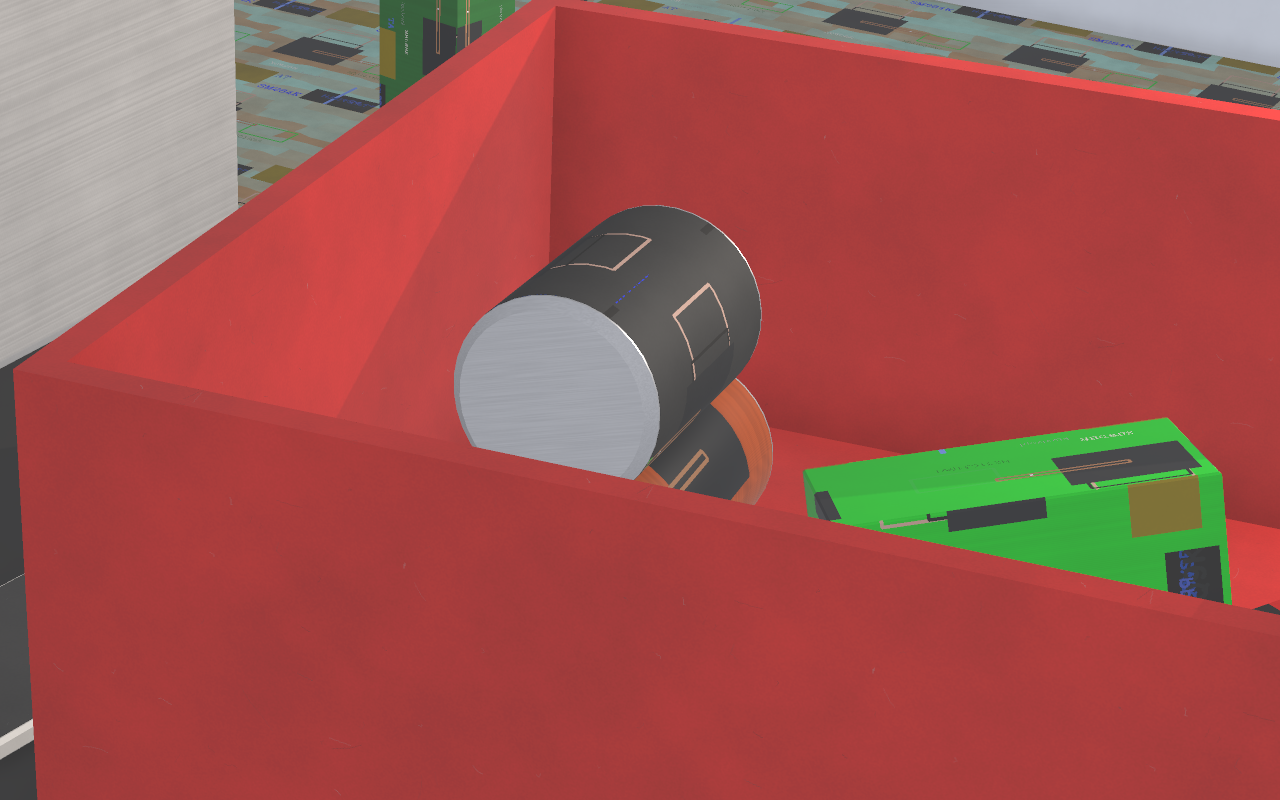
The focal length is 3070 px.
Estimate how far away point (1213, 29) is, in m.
4.642
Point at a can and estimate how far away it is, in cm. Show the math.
Location: (611, 344)
Edges: (534, 275), (685, 427)
Span in pixels = sqrt((685 - 534)^2 + (427 - 275)^2) = 214 px
True span: about 7.2 cm
Distance = focal length * true span / span in pixels = 3070 * 7.2 / 214 = 103.3 cm
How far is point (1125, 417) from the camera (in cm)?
121.0
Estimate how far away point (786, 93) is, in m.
1.208
